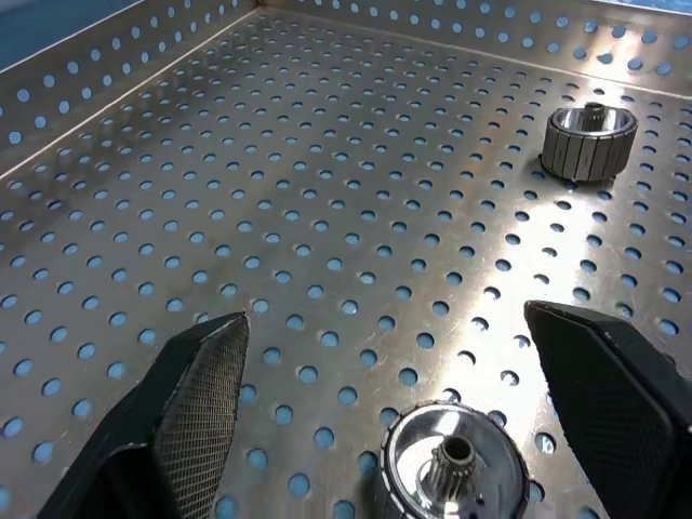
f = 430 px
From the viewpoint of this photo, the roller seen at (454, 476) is 12 cm away.
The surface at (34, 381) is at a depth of 17 cm.
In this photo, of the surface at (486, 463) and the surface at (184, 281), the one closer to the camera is the surface at (486, 463).
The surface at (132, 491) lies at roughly 6 cm from the camera.
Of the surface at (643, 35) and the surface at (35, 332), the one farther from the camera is the surface at (643, 35).
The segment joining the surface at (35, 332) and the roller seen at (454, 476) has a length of 17 cm.
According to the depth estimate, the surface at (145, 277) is 19 cm from the camera.
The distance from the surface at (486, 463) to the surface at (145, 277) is 16 cm.
